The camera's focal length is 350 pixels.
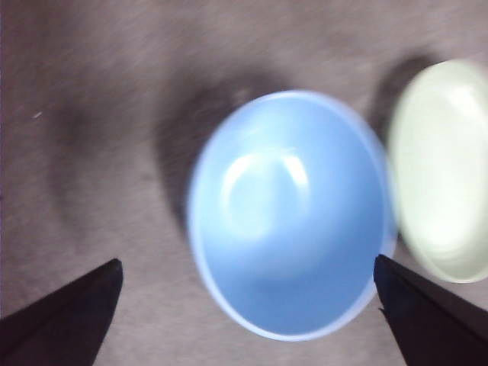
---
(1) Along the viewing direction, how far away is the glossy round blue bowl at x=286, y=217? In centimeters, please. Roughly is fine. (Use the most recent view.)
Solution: Approximately 24 cm.
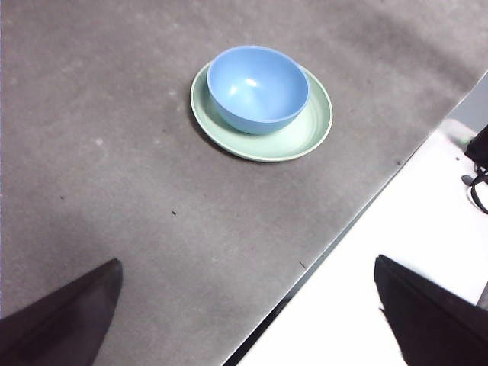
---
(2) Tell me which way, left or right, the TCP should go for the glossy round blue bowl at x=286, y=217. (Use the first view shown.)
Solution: Right.
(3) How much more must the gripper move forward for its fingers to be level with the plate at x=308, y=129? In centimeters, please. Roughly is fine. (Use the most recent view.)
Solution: Close to 39 cm.
